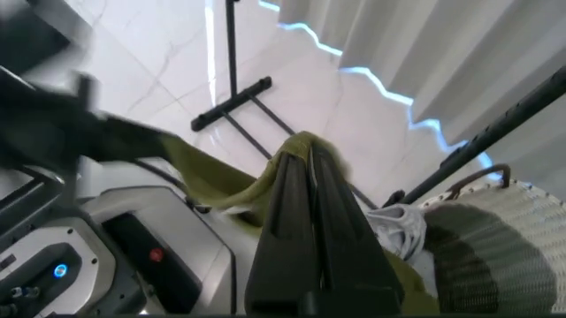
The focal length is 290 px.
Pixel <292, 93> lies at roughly 1255 mm from the camera.
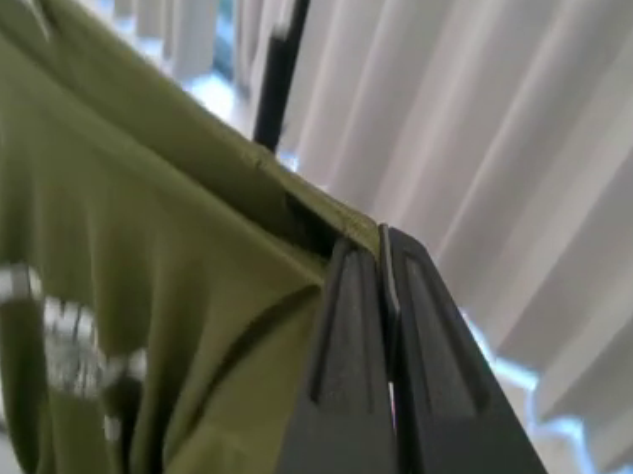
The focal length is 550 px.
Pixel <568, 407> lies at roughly 1230 mm from the camera.
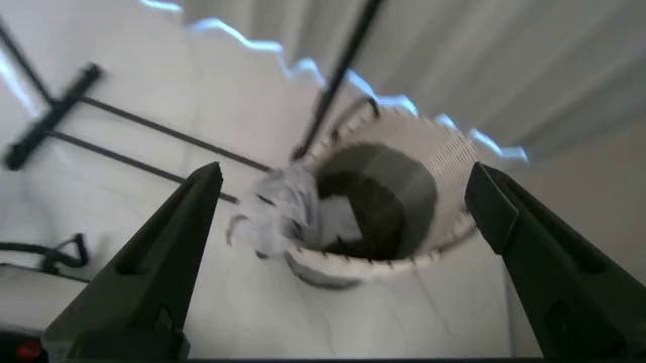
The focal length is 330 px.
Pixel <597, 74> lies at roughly 1007 mm from the camera.
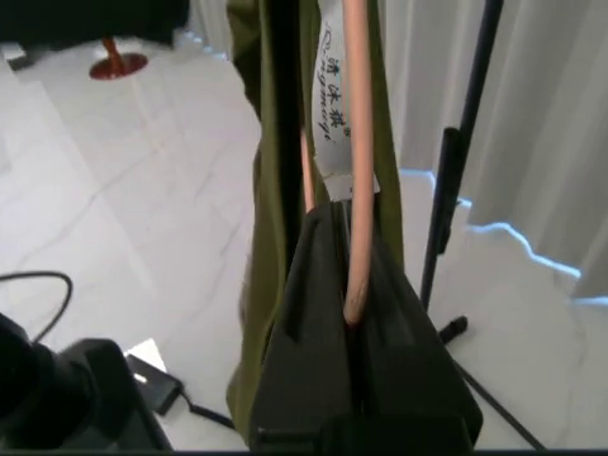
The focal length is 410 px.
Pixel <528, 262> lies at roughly 1347 mm from the camera.
